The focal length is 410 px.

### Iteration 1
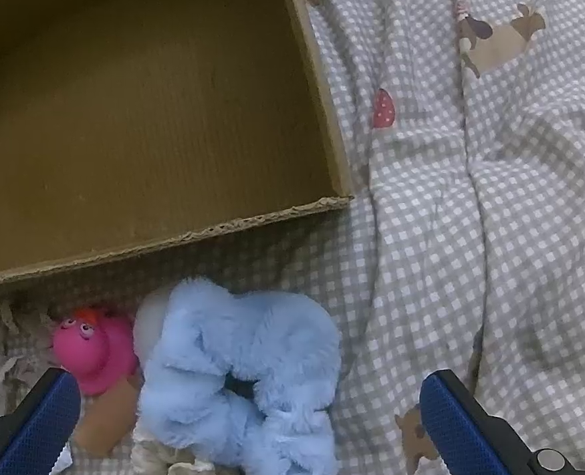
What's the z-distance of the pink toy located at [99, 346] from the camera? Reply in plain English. Roughly 17.3 centimeters.
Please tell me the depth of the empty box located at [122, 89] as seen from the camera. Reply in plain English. I'd say 23.4 centimeters.
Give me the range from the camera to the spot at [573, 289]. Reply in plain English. Depth: 15.1 centimeters.

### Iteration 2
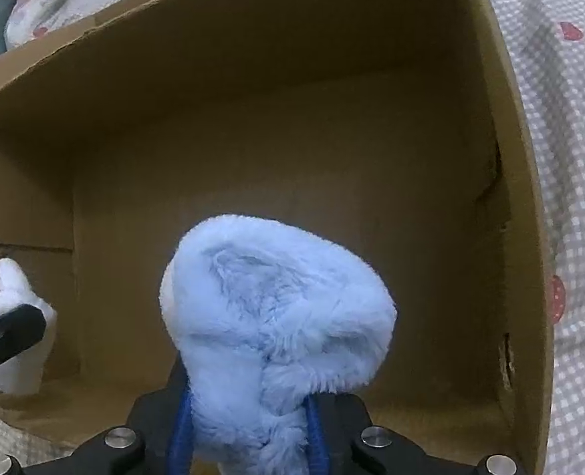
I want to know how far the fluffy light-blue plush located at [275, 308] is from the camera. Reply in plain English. Depth: 10.2 centimeters.
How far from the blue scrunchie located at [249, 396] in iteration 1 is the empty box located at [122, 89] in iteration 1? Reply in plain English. Best guess: 19.8 centimeters.
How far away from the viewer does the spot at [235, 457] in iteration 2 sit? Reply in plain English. The depth is 9.4 centimeters.

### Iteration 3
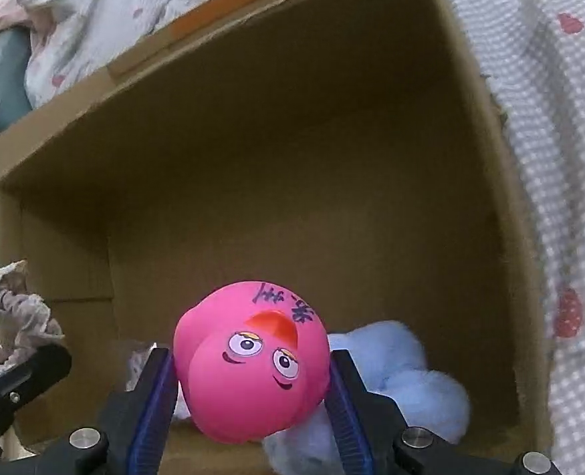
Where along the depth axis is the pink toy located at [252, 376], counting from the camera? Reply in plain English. I'd say 8.1 centimeters.
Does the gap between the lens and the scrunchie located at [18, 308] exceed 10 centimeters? Yep
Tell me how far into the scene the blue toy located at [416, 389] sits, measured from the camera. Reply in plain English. It's roughly 15.2 centimeters from the lens.
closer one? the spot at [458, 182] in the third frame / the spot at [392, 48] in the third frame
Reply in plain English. The spot at [392, 48] in the third frame is closer to the camera.

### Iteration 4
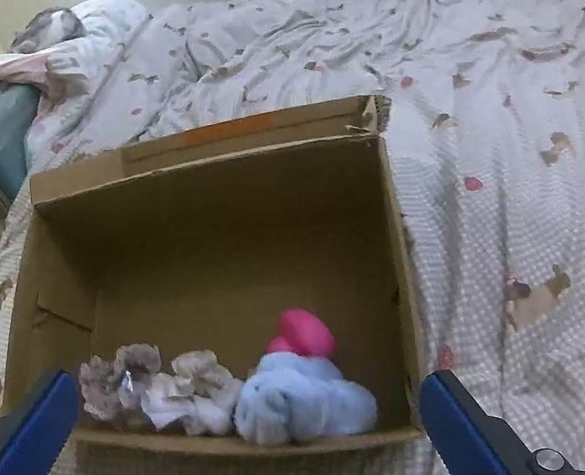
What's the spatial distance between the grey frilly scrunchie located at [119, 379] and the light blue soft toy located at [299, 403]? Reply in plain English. Roughly 19.3 centimeters in a straight line.
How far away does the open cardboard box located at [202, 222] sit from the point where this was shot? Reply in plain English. Roughly 34.7 centimeters.
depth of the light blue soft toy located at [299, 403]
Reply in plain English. Maybe 19.6 centimeters.
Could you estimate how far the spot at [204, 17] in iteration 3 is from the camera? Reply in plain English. About 31.0 centimeters from the camera.
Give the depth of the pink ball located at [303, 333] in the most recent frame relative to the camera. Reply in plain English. Around 27.0 centimeters.
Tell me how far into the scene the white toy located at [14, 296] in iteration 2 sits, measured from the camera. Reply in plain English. I'd say 16.4 centimeters.
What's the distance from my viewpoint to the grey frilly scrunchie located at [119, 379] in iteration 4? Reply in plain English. It's 31.2 centimeters away.
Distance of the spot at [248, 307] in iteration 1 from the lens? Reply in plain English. Roughly 15.8 centimeters from the viewpoint.
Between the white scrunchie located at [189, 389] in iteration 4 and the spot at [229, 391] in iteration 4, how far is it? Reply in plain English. ~3.2 centimeters
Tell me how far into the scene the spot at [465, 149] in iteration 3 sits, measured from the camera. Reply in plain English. It's 19.8 centimeters away.
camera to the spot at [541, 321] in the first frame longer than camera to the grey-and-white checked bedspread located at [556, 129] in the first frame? Nope
